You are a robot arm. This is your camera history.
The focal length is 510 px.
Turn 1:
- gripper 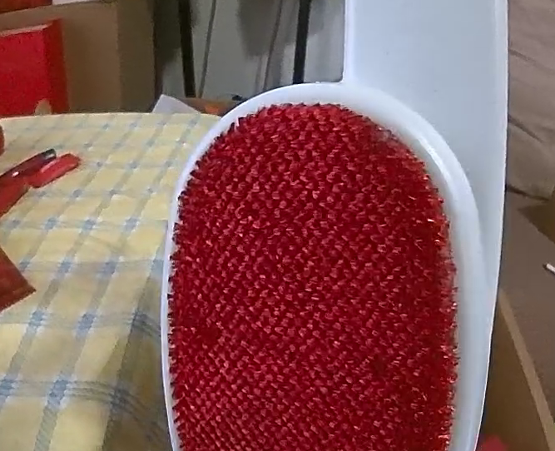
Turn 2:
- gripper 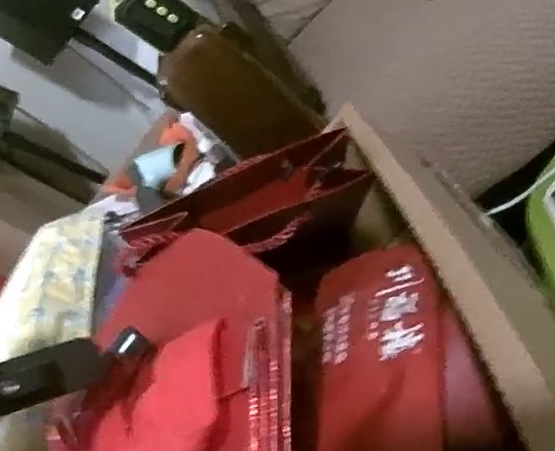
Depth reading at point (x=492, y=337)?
~14.5 cm.

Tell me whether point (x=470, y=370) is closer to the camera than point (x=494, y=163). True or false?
True.

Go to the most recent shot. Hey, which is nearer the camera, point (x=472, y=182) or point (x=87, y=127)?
Point (x=472, y=182).

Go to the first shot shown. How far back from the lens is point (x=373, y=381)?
~7.1 cm.

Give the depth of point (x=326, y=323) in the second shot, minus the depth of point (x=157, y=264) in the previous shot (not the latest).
-7.2 cm.

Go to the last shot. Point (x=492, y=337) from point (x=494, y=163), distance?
~36.2 cm.

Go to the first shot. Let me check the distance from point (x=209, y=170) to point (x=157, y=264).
~22.4 cm.

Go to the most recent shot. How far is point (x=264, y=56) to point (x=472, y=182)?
~23.8 cm.

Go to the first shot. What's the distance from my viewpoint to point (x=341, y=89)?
~7.3 cm.

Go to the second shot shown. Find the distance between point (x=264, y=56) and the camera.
~49.8 cm.

